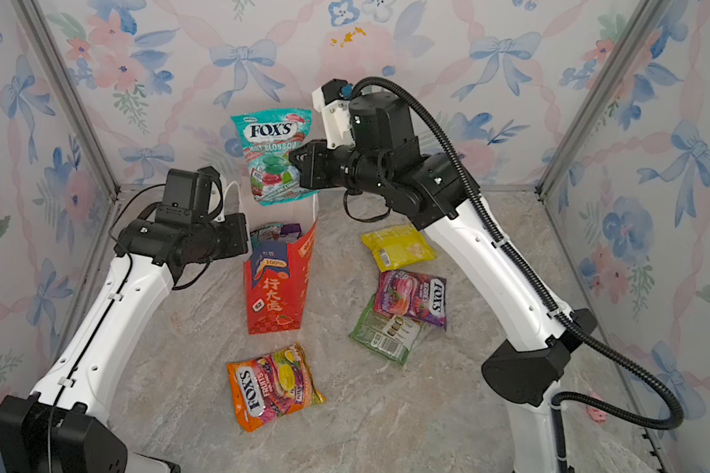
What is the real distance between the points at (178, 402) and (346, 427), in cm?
32.4
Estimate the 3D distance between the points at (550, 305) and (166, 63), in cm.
88.7
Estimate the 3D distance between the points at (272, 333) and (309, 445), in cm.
23.1
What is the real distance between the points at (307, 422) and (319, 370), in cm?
10.5
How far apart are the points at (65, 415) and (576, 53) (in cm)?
113.3
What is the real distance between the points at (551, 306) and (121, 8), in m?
0.920
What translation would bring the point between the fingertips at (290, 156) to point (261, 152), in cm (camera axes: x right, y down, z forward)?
-4.9, -1.1, 3.1
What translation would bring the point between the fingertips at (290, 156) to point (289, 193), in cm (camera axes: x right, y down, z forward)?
-0.4, 5.5, 4.4
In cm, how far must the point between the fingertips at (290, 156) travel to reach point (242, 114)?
11.1
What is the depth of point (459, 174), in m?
0.494
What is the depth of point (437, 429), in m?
0.840
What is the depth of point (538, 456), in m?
0.609
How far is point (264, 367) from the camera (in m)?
0.879
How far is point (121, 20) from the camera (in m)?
0.919
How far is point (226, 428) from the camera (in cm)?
84.2
